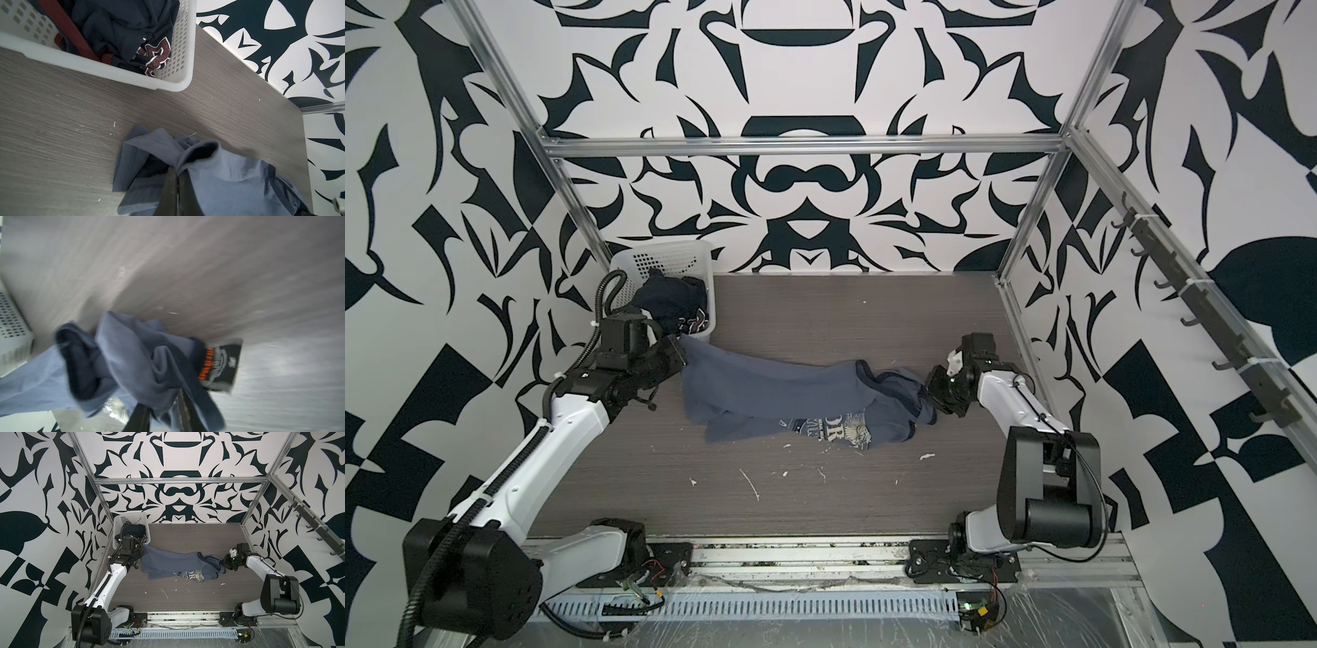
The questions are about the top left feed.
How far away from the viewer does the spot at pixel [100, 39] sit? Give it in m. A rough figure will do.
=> About 0.20 m from the camera.
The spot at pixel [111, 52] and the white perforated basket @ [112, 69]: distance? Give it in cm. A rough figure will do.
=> Best guess: 8 cm.
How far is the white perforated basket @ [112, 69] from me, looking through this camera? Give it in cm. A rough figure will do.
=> Somewhere near 16 cm.
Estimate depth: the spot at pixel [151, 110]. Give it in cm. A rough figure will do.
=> 28 cm from the camera.
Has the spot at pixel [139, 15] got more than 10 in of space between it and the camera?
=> no
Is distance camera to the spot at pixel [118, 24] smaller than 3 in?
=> no
